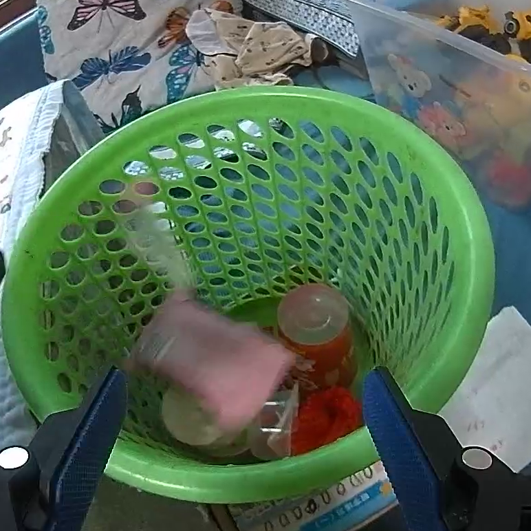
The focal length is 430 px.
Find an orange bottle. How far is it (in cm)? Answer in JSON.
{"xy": [320, 333], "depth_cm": 30.7}
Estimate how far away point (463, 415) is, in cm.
38.5
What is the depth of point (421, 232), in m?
0.25
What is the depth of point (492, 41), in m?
0.44
